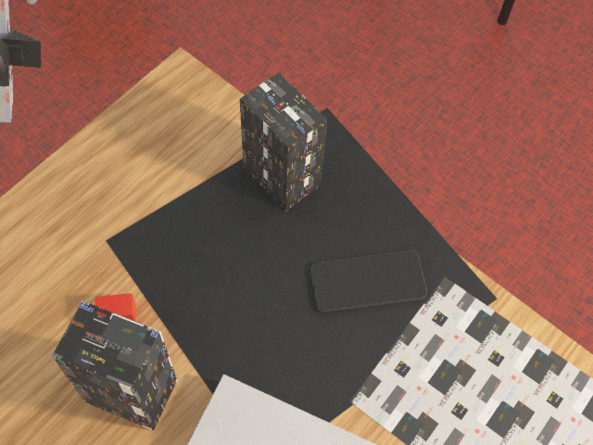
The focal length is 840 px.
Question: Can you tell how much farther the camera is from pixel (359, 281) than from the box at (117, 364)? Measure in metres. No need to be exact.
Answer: About 0.2 meters

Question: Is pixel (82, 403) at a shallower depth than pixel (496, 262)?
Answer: Yes

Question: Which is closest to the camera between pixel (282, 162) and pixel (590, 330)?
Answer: Pixel (282, 162)

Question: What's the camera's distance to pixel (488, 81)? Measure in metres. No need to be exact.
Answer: About 2.3 meters

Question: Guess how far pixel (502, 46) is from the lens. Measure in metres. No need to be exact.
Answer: About 2.4 meters

